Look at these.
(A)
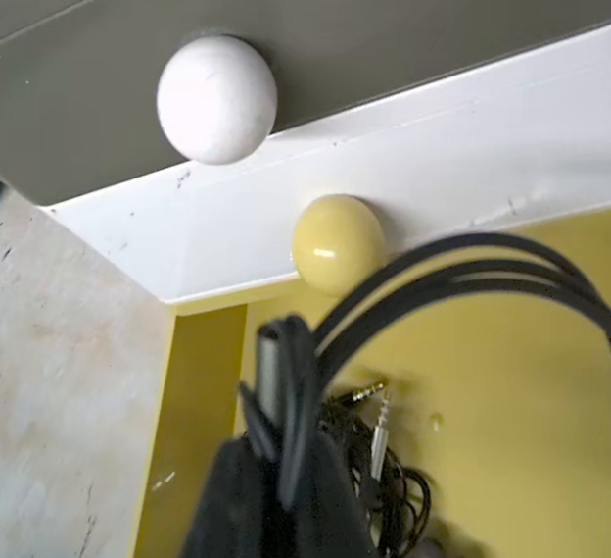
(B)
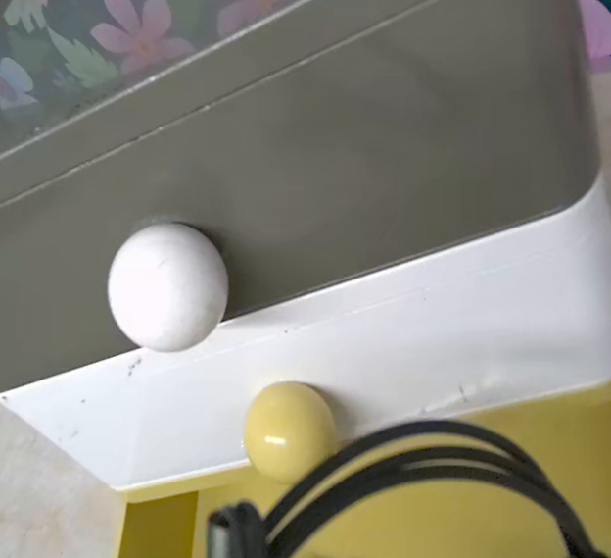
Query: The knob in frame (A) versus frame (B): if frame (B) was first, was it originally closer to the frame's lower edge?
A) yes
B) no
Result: A
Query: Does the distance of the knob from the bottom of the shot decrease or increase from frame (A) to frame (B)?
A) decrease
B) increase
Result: A
